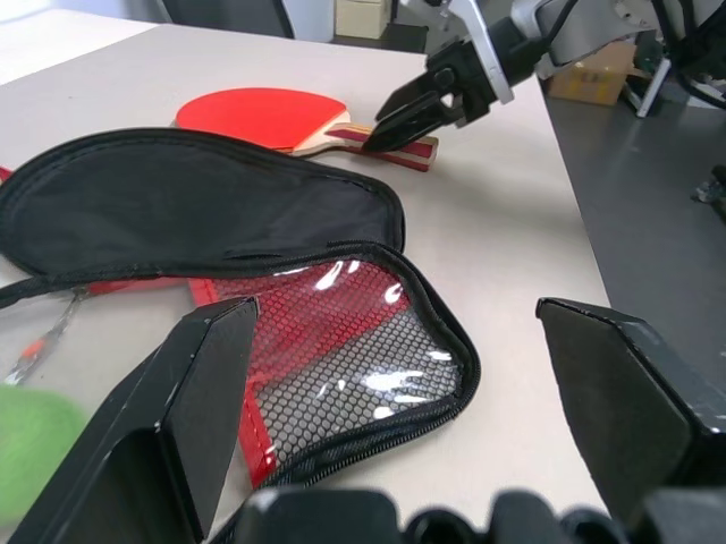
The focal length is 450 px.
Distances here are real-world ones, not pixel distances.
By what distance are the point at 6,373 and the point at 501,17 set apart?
0.354 metres

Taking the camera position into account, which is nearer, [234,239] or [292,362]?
[292,362]

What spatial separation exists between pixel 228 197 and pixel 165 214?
46mm

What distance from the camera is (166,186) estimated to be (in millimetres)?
329

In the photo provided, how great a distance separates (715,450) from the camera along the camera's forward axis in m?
0.057

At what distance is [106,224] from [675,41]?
378 millimetres

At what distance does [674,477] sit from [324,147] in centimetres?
37.4

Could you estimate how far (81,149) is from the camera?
35.8cm

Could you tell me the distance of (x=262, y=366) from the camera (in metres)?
0.211

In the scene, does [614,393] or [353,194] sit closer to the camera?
[614,393]

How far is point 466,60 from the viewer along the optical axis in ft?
1.013

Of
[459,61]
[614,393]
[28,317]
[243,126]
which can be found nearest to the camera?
[614,393]

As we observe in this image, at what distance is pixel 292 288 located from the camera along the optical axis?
252 millimetres

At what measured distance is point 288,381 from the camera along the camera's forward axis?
0.676ft

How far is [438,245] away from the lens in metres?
0.293

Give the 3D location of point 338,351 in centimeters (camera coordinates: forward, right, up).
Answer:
(22.2, -1.2, -3.8)

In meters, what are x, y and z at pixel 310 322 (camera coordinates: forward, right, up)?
(0.235, -0.027, -0.025)

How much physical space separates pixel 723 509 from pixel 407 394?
15.7 cm

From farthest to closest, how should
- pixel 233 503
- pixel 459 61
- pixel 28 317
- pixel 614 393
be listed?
1. pixel 459 61
2. pixel 28 317
3. pixel 233 503
4. pixel 614 393

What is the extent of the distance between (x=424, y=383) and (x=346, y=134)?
26.3cm

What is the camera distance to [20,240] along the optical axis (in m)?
0.274

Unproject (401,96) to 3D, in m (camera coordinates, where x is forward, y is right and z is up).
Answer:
(0.354, 0.031, 0.143)

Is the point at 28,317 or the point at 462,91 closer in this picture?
the point at 28,317
